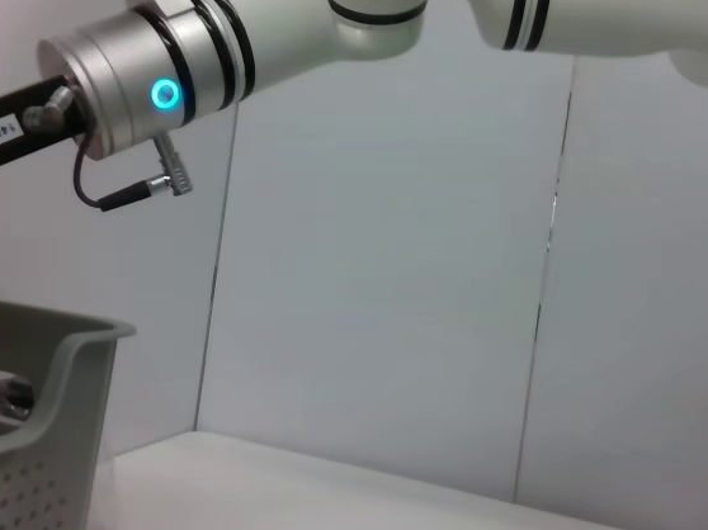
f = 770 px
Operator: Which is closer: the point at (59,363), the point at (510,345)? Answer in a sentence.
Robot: In the comparison between the point at (59,363) and the point at (510,345), the closer to the camera is the point at (59,363).
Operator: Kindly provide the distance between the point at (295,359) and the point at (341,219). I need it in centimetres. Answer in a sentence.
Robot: The point at (295,359) and the point at (341,219) sit about 17.7cm from each other.
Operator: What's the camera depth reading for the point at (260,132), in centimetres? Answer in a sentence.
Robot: The point at (260,132) appears at a camera distance of 93.8cm.
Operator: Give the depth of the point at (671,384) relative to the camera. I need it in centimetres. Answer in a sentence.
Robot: The point at (671,384) appears at a camera distance of 83.8cm.
